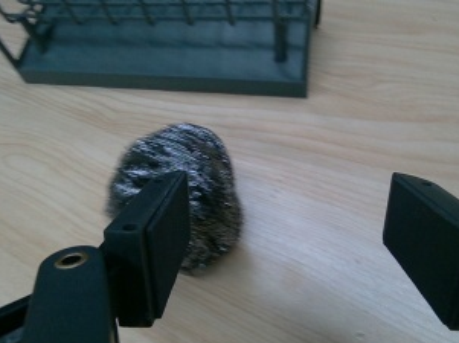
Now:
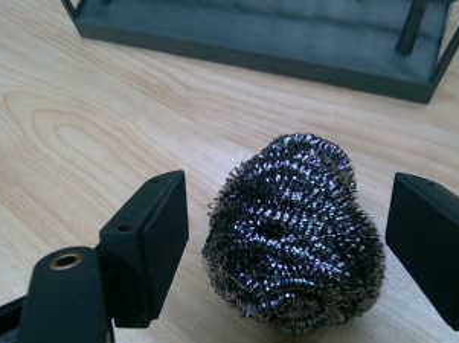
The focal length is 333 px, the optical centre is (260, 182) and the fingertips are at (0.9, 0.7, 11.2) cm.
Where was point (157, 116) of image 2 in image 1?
[91, 136]
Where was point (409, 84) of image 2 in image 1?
[288, 84]
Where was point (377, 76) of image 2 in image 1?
[263, 82]
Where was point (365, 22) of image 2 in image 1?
[251, 42]
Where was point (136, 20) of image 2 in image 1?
[69, 63]
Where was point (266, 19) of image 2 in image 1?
[174, 50]
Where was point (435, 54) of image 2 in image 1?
[303, 59]
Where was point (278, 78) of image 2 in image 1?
[188, 94]
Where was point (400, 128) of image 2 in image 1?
[284, 118]
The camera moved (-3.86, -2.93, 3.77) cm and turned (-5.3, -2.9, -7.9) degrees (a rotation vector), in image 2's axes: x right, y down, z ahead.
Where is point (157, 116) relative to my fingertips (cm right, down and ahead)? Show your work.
In image 1: (91, 136)
Lens distortion: small
With the camera's turn undone = (91, 136) rotated by (5.3, 2.9, 7.9) degrees = (118, 84)
Disparity in x = 118 - 157 = -39 px
Pixels from centre = 118 - 260 = -142 px
Depth = (focal length * move right - pixels from centre * move ahead) / disparity = (333 * (-3.86) - (-142) * 3.77) / (-39) = (-1285.38 - (-535.34)) / (-39) = -750.04 / (-39) = 19.2 cm
Right of the camera = (x - centre x) * depth / focal length = (157 - 260) * 19.2 / 333 = -5.9 cm
Down from the camera = (y - centre y) * depth / focal length = (116 - 182) * 19.2 / 333 = -3.8 cm
Offset = (right, down, depth) - fingertips = (-5.9, -3.8, 19.2) - (0.9, 0.7, 11.2) = (-6.8, -4.5, 8.0) cm
Would the fingertips close on that exact spot? no
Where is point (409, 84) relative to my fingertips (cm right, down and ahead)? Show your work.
In image 1: (288, 84)
Lens distortion: small
With the camera's turn undone = (288, 84) rotated by (5.3, 2.9, 7.9) degrees = (322, 55)
Disparity in x = 322 - 409 = -87 px
Pixels from centre = 322 - 260 = 62 px
Depth = (focal length * move right - pixels from centre * move ahead) / disparity = (333 * (-3.86) - 62 * 3.77) / (-87) = (-1285.38 - 233.74) / (-87) = -1519.12 / (-87) = 17.5 cm
Right of the camera = (x - centre x) * depth / focal length = (409 - 260) * 17.5 / 333 = 7.8 cm
Down from the camera = (y - centre y) * depth / focal length = (84 - 182) * 17.5 / 333 = -5.2 cm
Offset = (right, down, depth) - fingertips = (7.8, -5.2, 17.5) - (0.9, 0.7, 11.2) = (6.9, -5.9, 6.3) cm
Would the fingertips close on that exact spot? no
